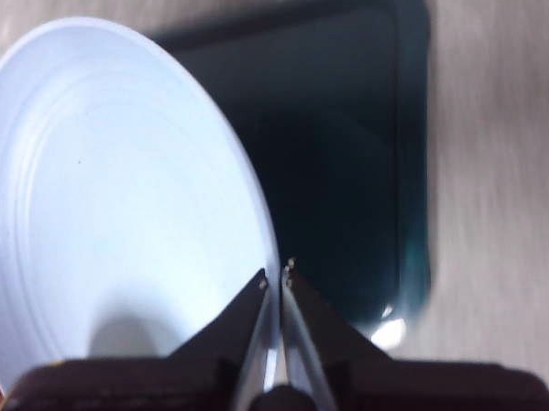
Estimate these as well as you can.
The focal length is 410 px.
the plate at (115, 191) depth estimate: 188 millimeters
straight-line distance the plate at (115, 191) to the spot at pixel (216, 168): 61 millimeters
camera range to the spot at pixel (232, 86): 232 millimeters
